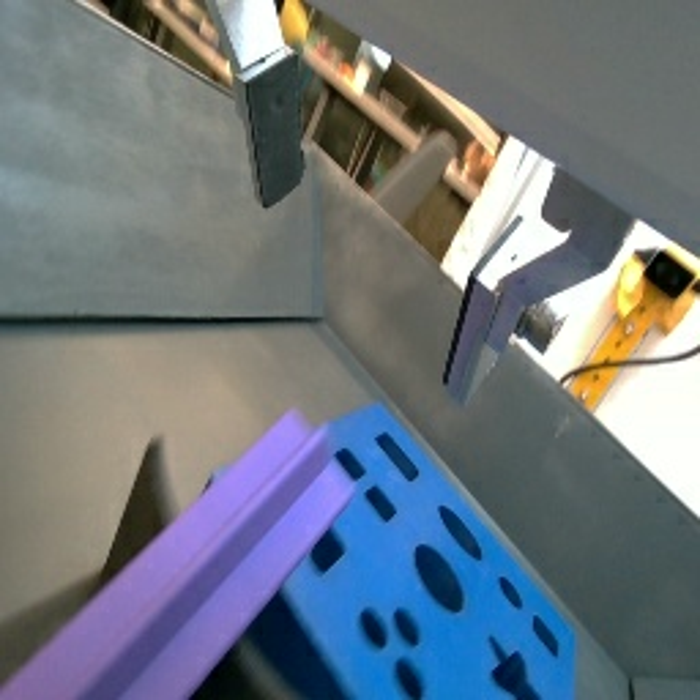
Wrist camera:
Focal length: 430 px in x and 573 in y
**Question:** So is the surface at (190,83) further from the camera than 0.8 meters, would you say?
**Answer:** no

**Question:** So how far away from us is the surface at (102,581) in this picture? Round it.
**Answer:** 0.21 meters

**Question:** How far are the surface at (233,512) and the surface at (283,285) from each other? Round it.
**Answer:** 0.41 meters

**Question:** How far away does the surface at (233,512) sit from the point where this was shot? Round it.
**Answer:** 0.17 meters

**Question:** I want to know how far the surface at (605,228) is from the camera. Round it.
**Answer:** 0.09 meters

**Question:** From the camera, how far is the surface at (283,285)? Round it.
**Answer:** 0.56 meters

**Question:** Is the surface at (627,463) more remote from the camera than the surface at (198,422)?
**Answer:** yes

